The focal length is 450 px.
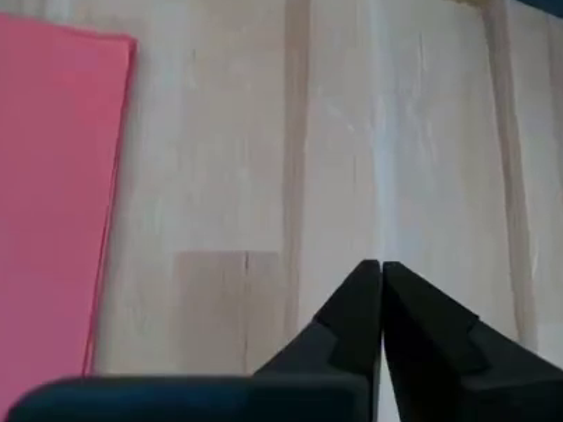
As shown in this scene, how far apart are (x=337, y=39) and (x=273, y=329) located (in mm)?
140

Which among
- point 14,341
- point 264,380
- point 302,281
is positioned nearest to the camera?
point 264,380

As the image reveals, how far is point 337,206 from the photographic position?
20.6 cm

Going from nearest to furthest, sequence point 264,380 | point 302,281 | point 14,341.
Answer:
point 264,380, point 14,341, point 302,281

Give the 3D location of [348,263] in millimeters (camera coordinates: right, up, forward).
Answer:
(31, -24, 202)

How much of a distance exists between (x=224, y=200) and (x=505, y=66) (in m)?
0.176

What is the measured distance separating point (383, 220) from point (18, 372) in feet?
0.501

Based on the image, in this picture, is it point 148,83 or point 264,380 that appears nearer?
point 264,380

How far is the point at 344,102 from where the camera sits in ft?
0.709

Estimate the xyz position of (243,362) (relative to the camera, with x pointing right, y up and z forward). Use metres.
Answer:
(-0.014, -0.061, 0.185)

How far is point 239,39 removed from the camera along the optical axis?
21.0cm

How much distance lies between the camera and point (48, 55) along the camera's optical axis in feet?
0.620

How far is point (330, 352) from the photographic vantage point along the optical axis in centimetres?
6.4

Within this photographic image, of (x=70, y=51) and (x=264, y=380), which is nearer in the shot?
(x=264, y=380)

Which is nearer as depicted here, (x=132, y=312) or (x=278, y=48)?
(x=132, y=312)

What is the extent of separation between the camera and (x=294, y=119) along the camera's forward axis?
209 millimetres

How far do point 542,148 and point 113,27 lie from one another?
224mm

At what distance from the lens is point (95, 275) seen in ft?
0.586

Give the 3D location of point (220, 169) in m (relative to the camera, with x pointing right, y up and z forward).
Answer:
(-0.025, 0.017, 0.197)

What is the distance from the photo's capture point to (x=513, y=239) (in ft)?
0.737

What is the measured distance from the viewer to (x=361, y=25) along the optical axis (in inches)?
8.90

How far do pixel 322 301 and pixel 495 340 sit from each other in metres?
0.135

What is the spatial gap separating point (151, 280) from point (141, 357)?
2.9 centimetres
